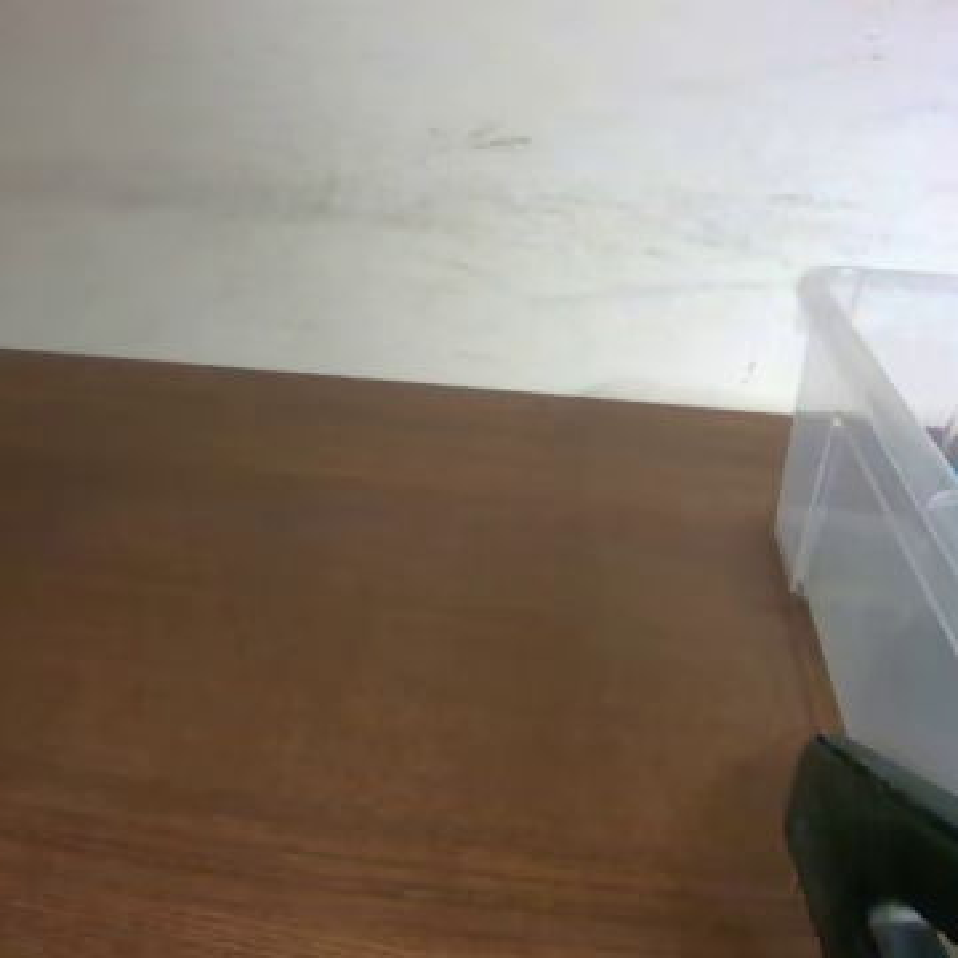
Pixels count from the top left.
Along the direction of approach, how far does the container near (948, 360) lie ahead of the tips? -> 338 millimeters
Please say whether the container near (948, 360) lies to the right of the robot's hand. -> yes
